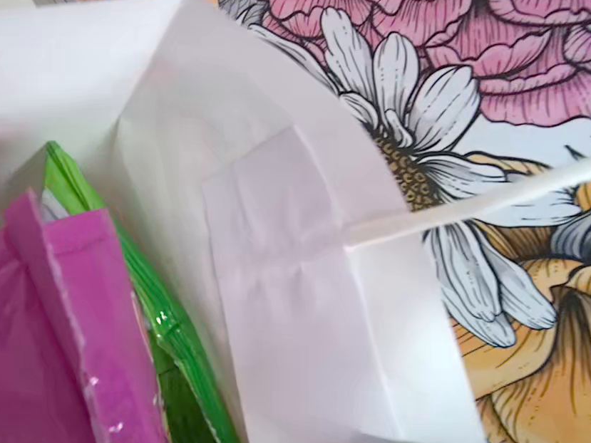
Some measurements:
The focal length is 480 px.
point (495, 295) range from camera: 44.7 centimeters
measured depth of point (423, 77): 39.5 centimeters
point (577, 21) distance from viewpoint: 34.6 centimeters
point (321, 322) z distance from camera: 13.4 centimeters
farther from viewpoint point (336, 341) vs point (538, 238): Point (538, 238)
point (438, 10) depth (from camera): 37.1 centimeters
